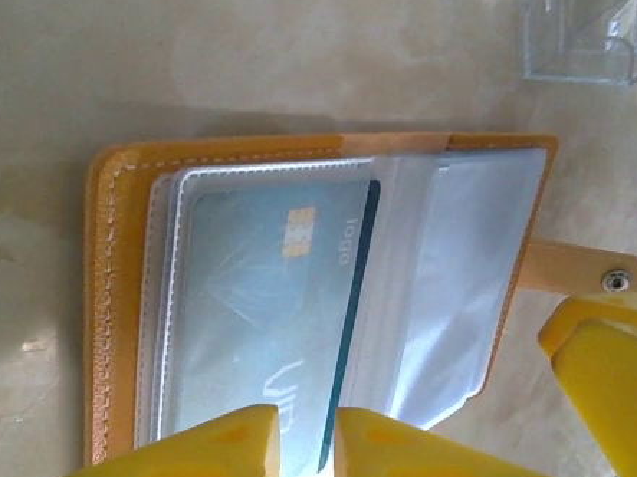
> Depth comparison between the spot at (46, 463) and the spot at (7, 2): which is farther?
spot at (46, 463)
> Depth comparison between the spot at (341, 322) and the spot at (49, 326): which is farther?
spot at (341, 322)
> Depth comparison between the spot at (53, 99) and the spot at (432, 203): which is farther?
spot at (432, 203)
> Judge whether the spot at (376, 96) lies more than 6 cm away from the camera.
yes
